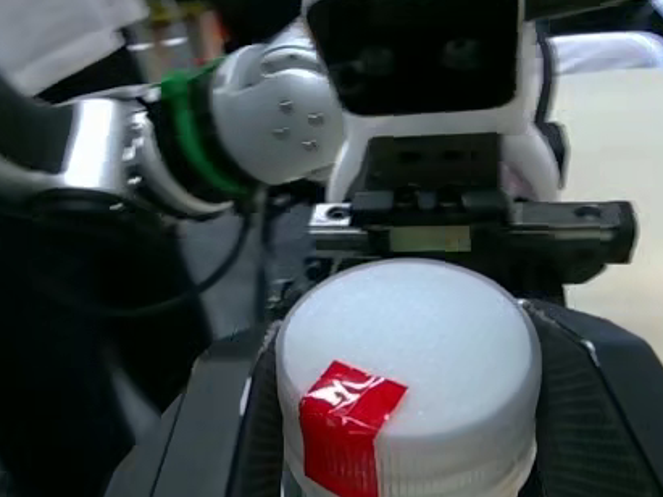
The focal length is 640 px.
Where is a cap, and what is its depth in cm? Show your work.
Pixel: (408, 359)
Edges: (279, 399), (536, 399)
Apparent span = 536 - 279 = 257 px
Actual span ≈ 3.3 cm
Depth = focal length · actual span / apparent span = 640 · 3.3 / 257 = 8.2 cm
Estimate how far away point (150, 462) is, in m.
0.06
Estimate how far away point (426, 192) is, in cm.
15.1
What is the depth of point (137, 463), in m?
0.06
